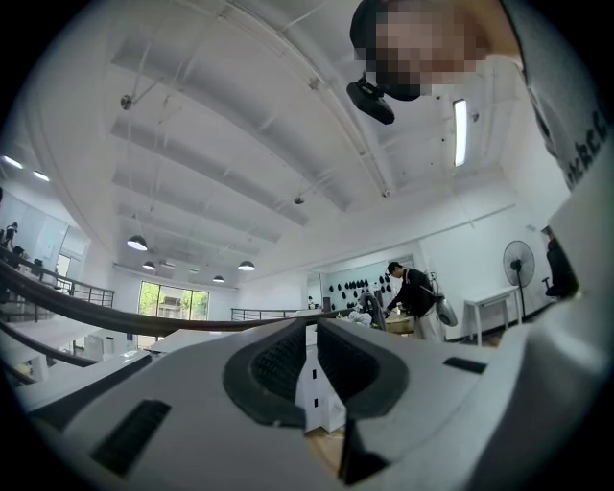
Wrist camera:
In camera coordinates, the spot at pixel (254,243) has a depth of 539 cm.
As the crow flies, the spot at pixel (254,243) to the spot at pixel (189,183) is 311 cm.
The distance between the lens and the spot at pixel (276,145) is 224 cm.
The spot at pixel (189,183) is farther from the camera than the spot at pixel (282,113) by 97 cm.
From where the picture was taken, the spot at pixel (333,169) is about 275 cm away.
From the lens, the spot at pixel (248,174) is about 285 cm away.
